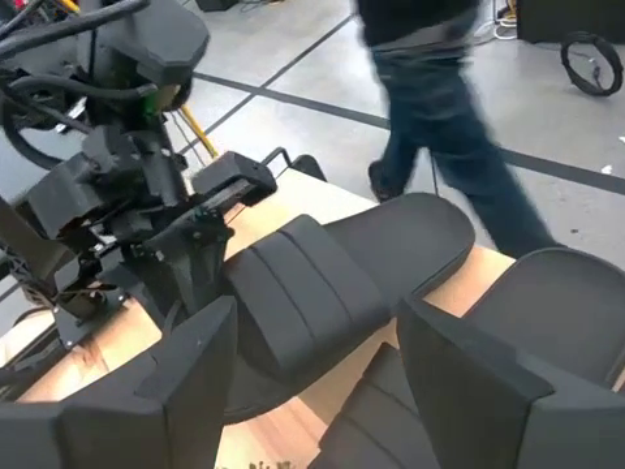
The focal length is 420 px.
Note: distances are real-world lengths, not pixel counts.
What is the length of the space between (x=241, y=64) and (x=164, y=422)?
3.691 m

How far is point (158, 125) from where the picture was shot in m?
0.296

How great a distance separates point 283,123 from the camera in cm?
262.0

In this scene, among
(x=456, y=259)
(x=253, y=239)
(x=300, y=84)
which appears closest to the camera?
(x=456, y=259)

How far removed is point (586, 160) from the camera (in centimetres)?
162.6

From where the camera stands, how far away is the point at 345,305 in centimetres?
29.9

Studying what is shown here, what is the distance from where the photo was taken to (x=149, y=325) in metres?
0.660

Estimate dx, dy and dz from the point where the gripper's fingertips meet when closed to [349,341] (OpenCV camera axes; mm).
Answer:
(23, 55, 184)

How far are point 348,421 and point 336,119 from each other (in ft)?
7.573

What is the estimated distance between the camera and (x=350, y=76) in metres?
2.676

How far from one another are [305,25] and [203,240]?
140.60 inches

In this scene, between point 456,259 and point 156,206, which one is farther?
point 456,259

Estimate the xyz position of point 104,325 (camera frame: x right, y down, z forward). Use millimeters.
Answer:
(-358, 156, 697)

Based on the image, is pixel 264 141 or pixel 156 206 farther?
pixel 264 141

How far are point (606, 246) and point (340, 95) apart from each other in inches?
65.75

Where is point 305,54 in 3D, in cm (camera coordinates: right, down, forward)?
(-5.7, -134.3, 313.3)

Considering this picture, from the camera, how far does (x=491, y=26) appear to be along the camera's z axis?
2.381 meters

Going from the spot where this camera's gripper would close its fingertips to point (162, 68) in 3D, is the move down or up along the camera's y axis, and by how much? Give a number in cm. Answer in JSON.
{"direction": "up", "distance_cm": 12.2}

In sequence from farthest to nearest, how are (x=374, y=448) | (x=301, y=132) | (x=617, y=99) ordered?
(x=301, y=132)
(x=617, y=99)
(x=374, y=448)

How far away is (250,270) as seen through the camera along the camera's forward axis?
1.043 ft

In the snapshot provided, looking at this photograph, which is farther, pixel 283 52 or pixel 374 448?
pixel 283 52

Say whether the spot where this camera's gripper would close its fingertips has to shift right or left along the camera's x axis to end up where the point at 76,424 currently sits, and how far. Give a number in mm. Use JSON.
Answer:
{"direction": "left", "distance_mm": 23}

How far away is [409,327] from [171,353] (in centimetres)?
5.5

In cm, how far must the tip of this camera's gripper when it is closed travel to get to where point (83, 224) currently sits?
21.8

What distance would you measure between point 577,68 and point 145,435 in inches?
93.06

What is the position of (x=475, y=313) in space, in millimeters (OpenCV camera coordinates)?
(113, 55, 301)

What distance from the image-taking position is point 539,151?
5.689 ft
